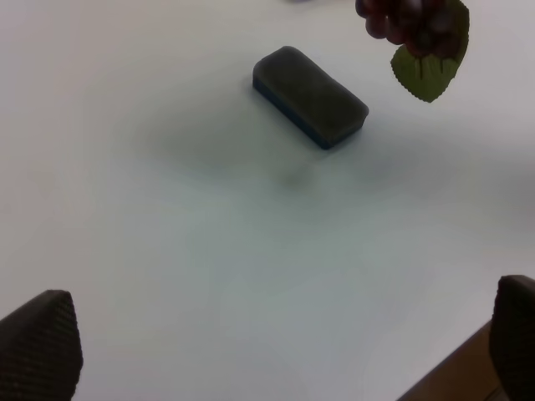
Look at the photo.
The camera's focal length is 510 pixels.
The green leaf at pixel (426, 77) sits 36.9 cm from the camera.
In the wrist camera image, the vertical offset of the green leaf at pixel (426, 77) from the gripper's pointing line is 0.8 cm up.
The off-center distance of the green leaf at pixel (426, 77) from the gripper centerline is 11.2 cm right.
